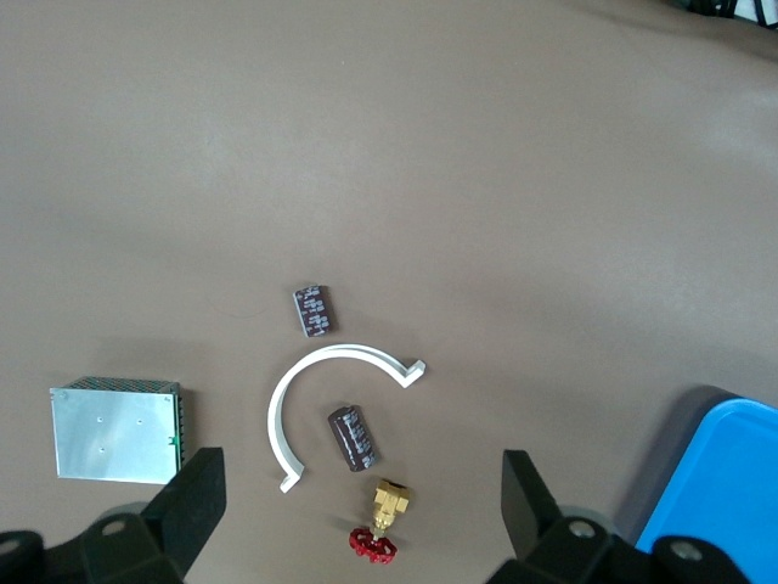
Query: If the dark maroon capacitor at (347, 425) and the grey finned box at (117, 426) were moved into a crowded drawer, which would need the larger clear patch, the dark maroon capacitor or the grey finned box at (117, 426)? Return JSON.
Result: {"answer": "the grey finned box"}
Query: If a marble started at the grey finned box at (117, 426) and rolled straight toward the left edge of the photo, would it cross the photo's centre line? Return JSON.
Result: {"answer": "no"}
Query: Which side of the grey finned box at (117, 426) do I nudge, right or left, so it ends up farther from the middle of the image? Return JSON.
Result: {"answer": "right"}
